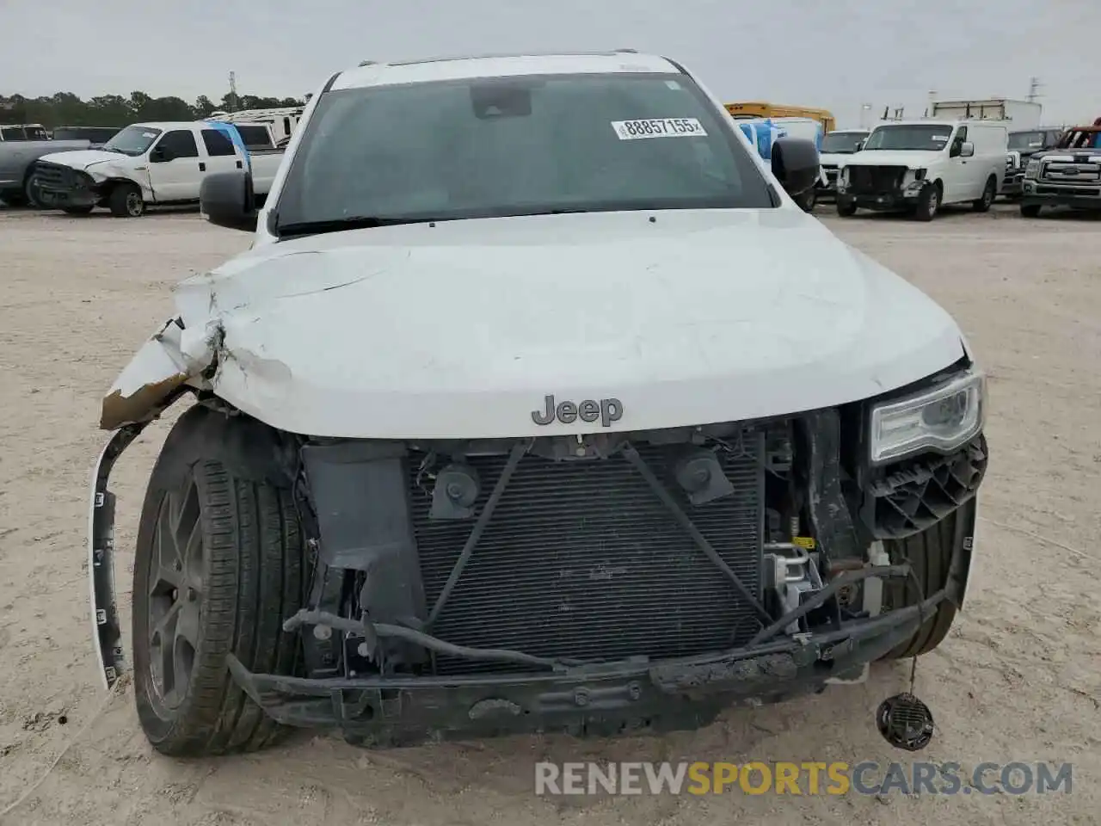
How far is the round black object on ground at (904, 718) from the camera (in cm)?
267.2
